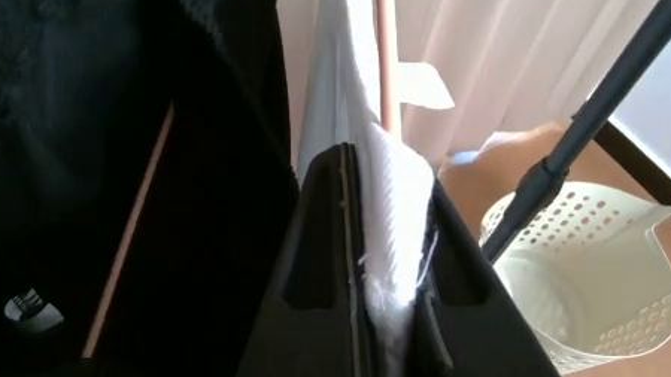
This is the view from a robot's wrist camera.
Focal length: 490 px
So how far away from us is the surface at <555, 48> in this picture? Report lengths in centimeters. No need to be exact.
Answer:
100 cm.
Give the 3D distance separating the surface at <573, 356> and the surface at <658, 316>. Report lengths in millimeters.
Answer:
172 mm.
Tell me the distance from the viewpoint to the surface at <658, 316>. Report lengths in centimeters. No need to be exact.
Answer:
89 cm.
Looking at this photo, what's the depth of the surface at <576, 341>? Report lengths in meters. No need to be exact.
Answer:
1.03 m.
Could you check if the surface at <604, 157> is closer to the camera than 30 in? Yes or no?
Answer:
No.
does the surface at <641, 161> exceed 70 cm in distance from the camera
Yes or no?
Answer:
Yes.
